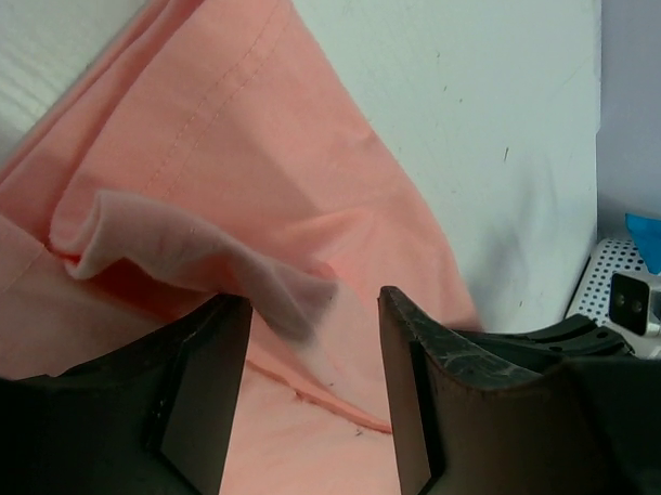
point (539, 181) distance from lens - 15.2 inches
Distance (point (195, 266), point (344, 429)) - 6.2 inches
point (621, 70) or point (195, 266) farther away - point (621, 70)
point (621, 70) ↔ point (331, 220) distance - 17.8 inches
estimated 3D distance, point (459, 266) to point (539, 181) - 5.7 inches
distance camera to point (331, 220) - 7.2 inches
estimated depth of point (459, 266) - 12.1 inches
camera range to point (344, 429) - 9.3 inches
